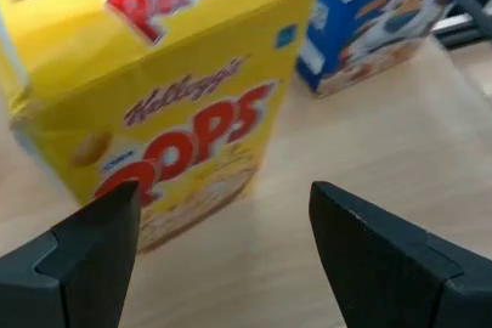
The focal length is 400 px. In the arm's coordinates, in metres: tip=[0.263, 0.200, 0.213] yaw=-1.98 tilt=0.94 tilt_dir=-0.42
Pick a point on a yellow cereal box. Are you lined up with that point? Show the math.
Yellow cereal box: pixel (139, 33)
Spot straight below the gripper: (216, 272)
Error right in the picture ≈ -0.021 m
Error up in the picture ≈ 0.014 m
Picture right, in the arm's axes = (cos(yaw), sin(yaw)) = (cos(-1.98), sin(-1.98)) = (-0.398, -0.917)
Picture up, in the arm's axes = (-sin(yaw), cos(yaw)) = (0.917, -0.398)
Move = error right × picture right + error up × picture up = -0.021 × (-0.398, -0.917) + 0.014 × (0.917, -0.398) = (0.021, 0.014) m
Goal = tip + move = (0.263, 0.200) + (0.021, 0.014) = (0.284, 0.214) m
Length of the move = √(0.021² + 0.014²) = 0.025 m
Lined up (within 0.02 m)? 0.025 ≥ 0.02, so no
